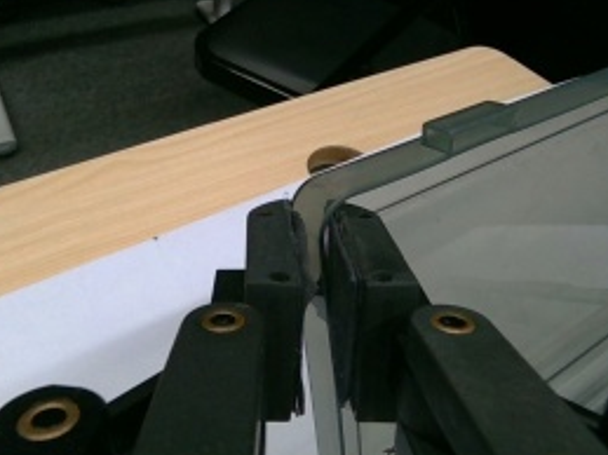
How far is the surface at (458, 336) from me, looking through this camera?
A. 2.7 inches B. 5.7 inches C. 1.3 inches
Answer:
A. 2.7 inches
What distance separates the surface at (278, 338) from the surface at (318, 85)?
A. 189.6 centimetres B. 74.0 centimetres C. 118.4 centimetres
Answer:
B. 74.0 centimetres
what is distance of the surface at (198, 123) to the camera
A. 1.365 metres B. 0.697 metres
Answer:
A. 1.365 metres
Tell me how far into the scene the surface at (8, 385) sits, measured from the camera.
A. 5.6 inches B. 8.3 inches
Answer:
B. 8.3 inches
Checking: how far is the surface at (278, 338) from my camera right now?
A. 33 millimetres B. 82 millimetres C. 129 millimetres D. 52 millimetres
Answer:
B. 82 millimetres
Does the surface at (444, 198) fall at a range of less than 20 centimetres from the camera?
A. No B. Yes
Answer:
B. Yes
